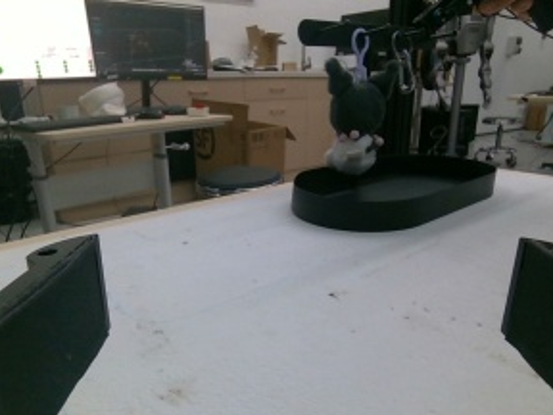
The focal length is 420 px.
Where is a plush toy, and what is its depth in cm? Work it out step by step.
Position in the image: (358, 97)
Opposite edges: (355, 174), (361, 82)
Apparent size = √((361 − 355)² + (174 − 82)²) = 92 px
Actual size ≈ 11.0 cm
Depth = focal length × actual size / apparent size = 420 × 11.0 / 92 = 50.2 cm
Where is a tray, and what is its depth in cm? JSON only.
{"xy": [444, 191], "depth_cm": 42.5}
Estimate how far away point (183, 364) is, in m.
0.217
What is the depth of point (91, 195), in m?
1.915
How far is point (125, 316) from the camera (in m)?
0.264
